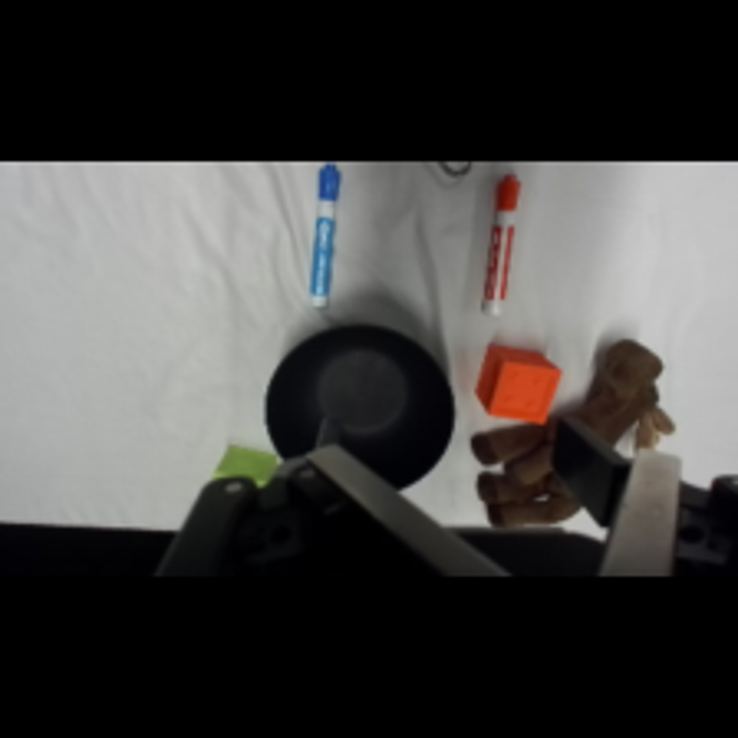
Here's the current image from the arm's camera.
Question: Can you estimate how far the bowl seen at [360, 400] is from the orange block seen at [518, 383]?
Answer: 15.8 centimeters

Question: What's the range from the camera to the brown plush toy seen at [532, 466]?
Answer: 42.0 centimeters

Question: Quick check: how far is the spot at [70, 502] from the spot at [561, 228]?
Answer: 61.1 centimeters

